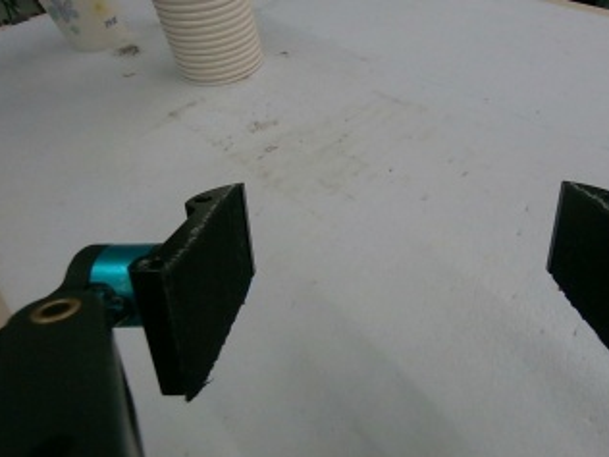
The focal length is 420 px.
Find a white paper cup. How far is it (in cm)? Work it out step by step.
Pixel: (211, 26)
Opposite edges: (170, 42), (259, 42)
Span in the image = 259 − 170 = 89 px
Real span ≈ 6.8 cm
Depth = focal length × real span / span in the image = 420 × 6.8 / 89 = 32.1 cm
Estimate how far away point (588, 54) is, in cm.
34.2
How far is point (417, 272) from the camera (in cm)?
20.2
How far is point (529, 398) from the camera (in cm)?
15.9
